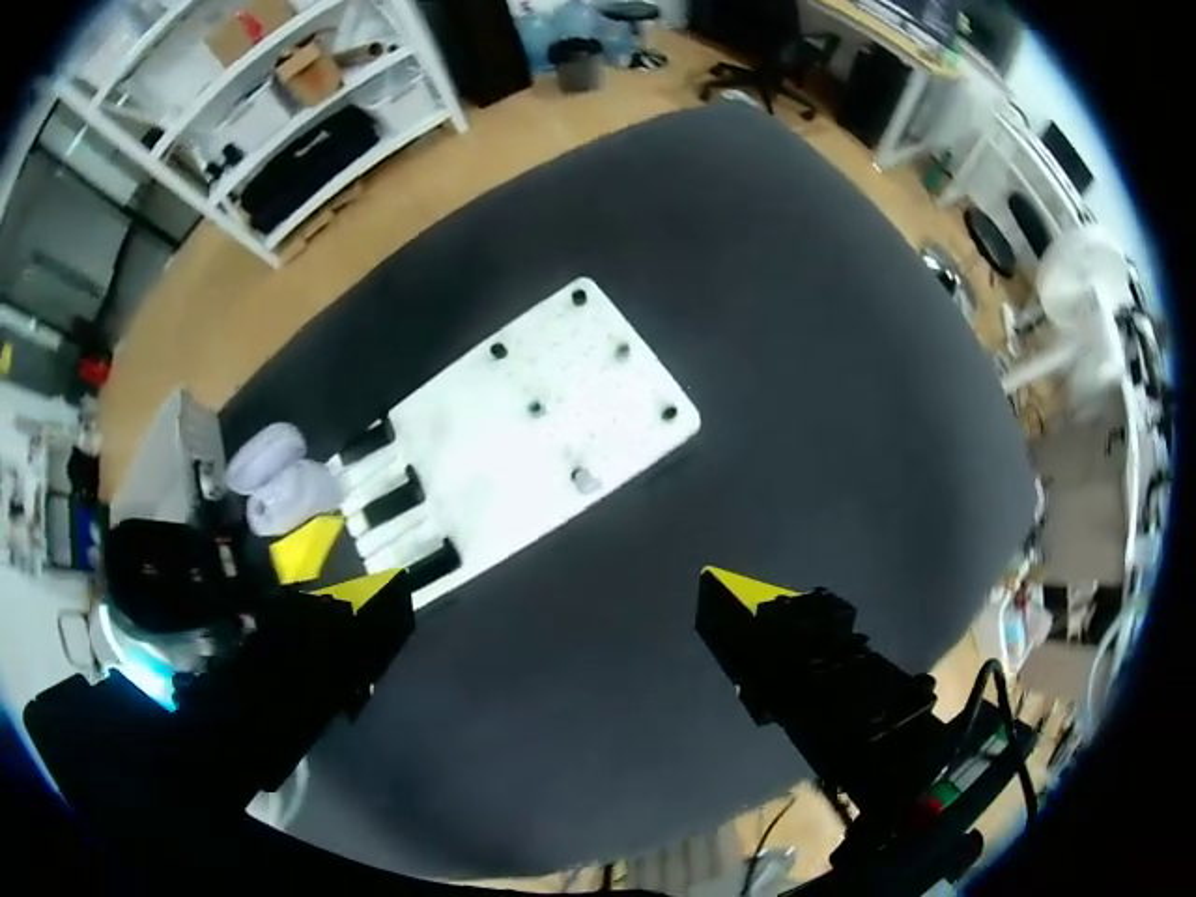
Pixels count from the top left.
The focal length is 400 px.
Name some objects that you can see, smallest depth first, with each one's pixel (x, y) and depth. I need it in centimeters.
1. yellow block: [298, 557], 15.0 cm
2. white board: [557, 412], 30.2 cm
3. black bag: [313, 159], 116.4 cm
4. white metal shelf: [387, 144], 128.7 cm

